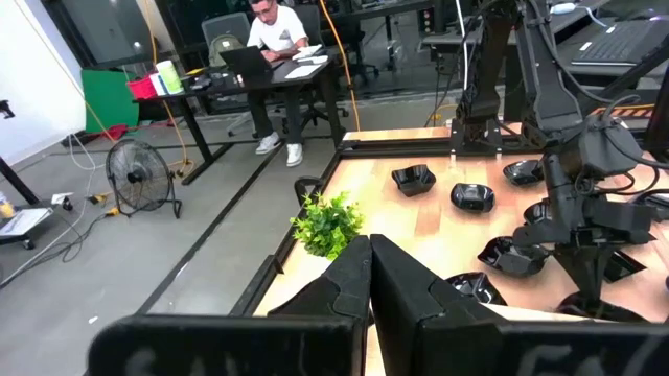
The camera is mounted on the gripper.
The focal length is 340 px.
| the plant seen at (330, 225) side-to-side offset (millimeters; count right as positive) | -22 |
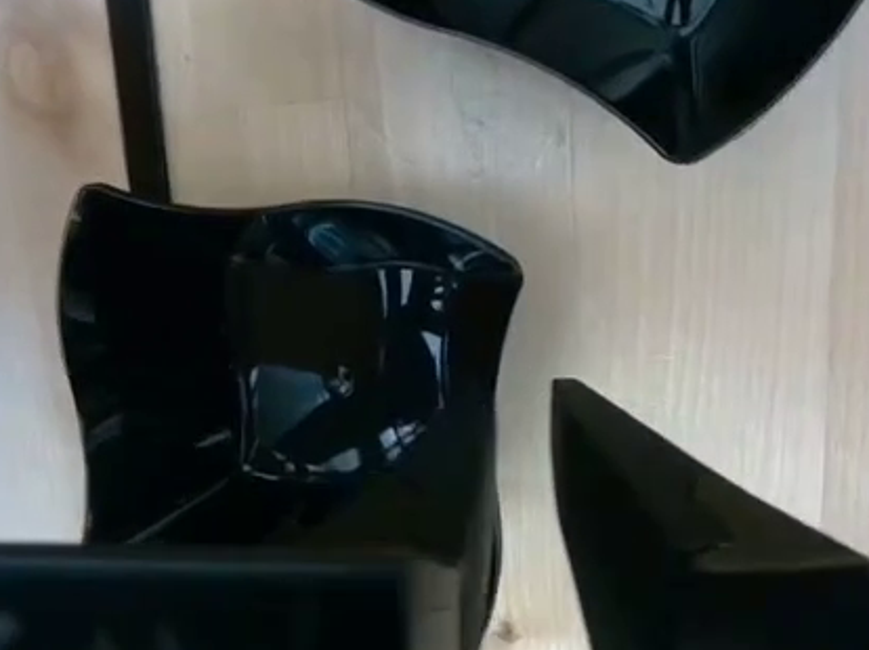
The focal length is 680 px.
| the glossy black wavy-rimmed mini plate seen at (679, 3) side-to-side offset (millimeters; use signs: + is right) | +26 |
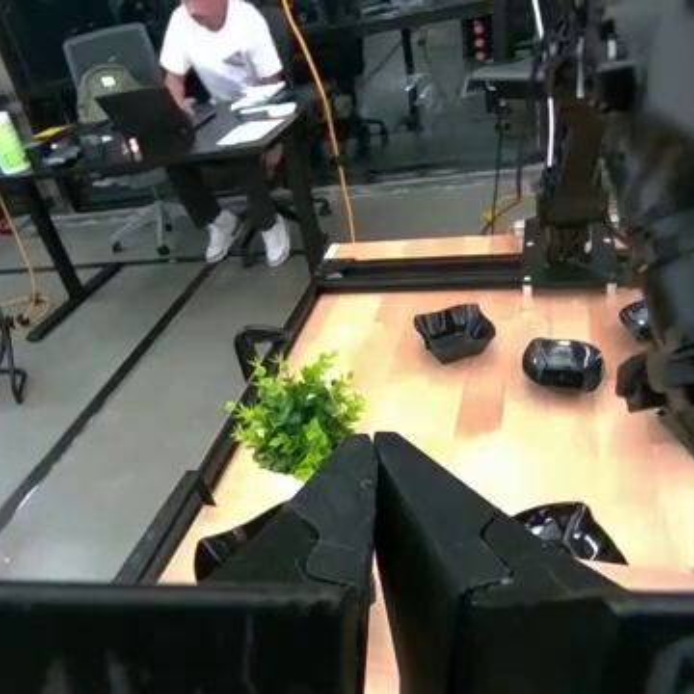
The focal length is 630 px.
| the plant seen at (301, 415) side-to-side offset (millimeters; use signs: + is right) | -22 |
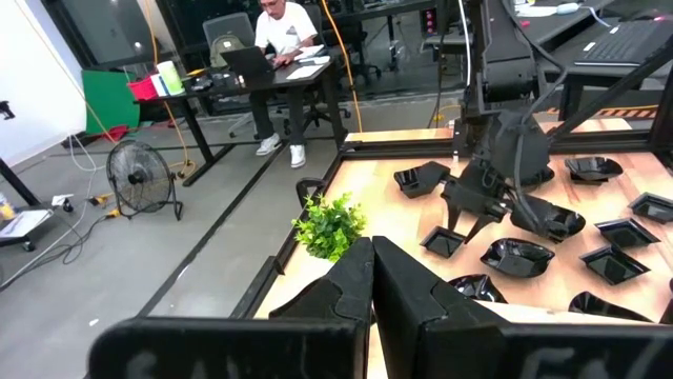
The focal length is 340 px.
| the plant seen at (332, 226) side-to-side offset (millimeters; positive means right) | -22 |
